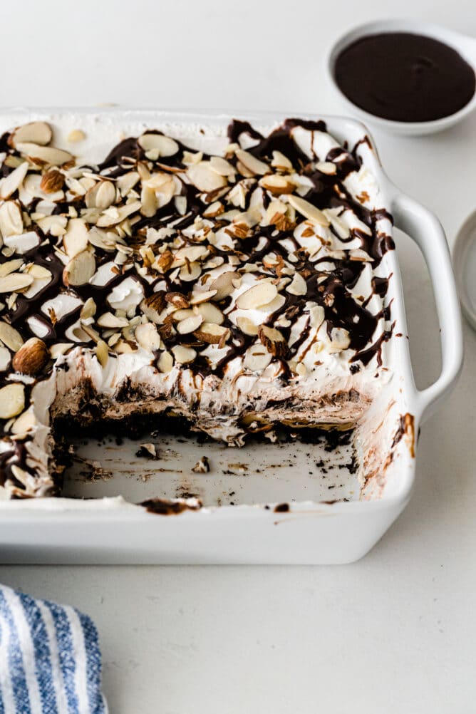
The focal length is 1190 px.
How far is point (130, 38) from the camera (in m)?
0.636
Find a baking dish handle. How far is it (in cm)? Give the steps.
Pixel: (442, 294)
Edges: (417, 202), (449, 390)
Size in pixels = √((449 − 417)² + (390 − 202)²) = 191 px
True size ≈ 7.8 cm
Depth = focal length × true size / size in pixels = 1190 × 7.8 / 191 = 48.6 cm
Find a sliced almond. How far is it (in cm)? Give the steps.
Pixel: (44, 154)
Edges: (16, 147), (70, 159)
Size in pixels = √((70 − 16)² + (159 − 147)²) = 55 px
True size ≈ 2.4 cm
Depth = focal length × true size / size in pixels = 1190 × 2.4 / 55 = 51.9 cm
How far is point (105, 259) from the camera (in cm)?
49.8
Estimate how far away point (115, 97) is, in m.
0.615
